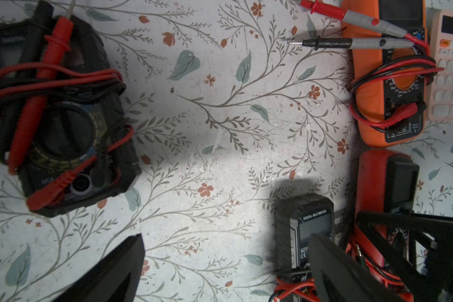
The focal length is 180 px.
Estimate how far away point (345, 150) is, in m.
0.226
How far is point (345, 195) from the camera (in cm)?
23.0
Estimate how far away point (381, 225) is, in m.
0.186
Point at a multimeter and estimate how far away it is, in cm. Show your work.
Position in the image: (305, 213)
Edges: (275, 234), (334, 231)
Size in the image = √((334 - 275)² + (234 - 231)²) = 59 px
Real size ≈ 6.0 cm
Distance from the camera = focal length × real size / size in the image = 180 × 6.0 / 59 = 18.3 cm
